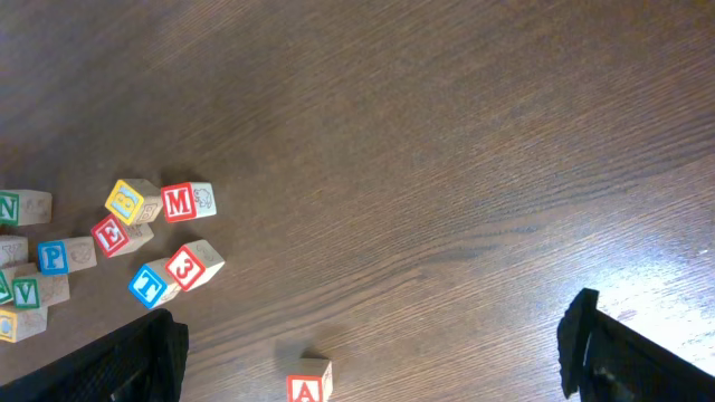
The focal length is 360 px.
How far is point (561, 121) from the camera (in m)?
0.278
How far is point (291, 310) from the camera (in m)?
0.327
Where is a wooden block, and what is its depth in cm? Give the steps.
Position in the image: (194, 264)
Edge pixels: (176, 280), (211, 248)
Size in pixels = sqrt((211 - 176)^2 + (280 - 248)^2) = 47 px
Physical size: about 3.9 cm
Depth = focal length * physical size / size in pixels = 360 * 3.9 / 47 = 29.9 cm
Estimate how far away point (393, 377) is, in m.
0.313
